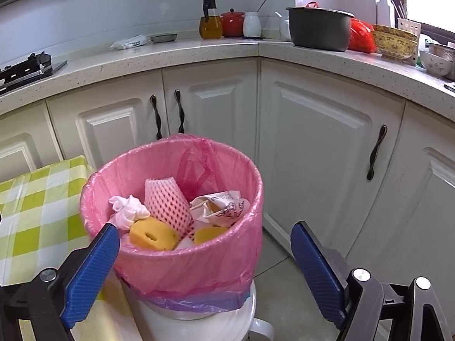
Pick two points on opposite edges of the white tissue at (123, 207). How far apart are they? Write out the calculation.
Physical size ≈ 5.0 cm
Opposite edges: (115, 195), (133, 223)
Size in the image = √((133 - 115)² + (223 - 195)²) = 33 px
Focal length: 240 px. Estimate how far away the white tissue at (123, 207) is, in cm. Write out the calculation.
Distance from the camera = focal length × physical size / size in the image = 240 × 5.0 / 33 = 36.4 cm
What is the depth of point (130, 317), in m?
0.262
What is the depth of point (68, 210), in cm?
36.3
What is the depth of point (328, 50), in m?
0.470
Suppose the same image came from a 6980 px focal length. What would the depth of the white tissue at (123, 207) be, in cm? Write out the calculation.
Distance from the camera = focal length × physical size / size in the image = 6980 × 5.0 / 33 = 1057.6 cm
